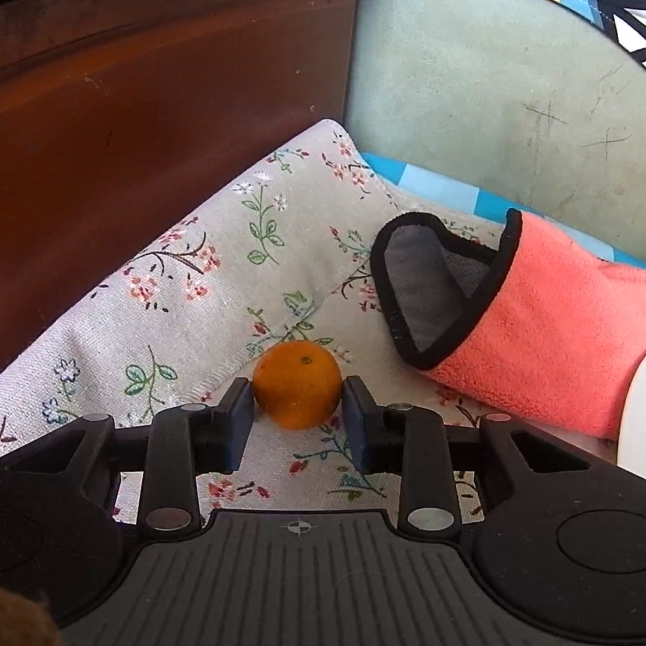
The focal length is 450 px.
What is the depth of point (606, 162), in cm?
25.4
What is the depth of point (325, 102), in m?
0.29
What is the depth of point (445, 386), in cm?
17.6
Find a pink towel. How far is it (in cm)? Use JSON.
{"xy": [535, 327], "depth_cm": 16.8}
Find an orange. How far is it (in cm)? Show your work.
Position in the image: (298, 379)
Edge pixels: (292, 340), (302, 429)
Apparent size = √((302 − 292)² + (429 − 340)²) = 90 px
Actual size ≈ 3.0 cm
Depth = focal length × actual size ÷ apparent size = 450 × 3.0 ÷ 90 = 15.0 cm
